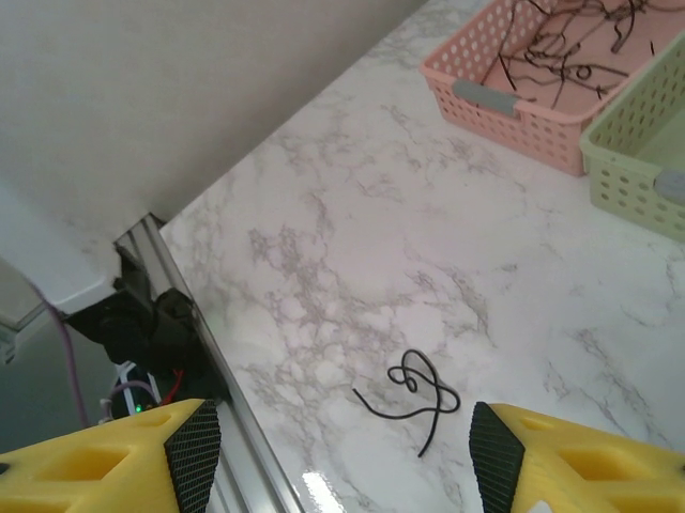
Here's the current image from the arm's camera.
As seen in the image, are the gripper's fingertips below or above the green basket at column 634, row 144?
Below

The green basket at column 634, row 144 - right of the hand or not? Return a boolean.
True

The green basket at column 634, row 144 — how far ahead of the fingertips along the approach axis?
12.6 in

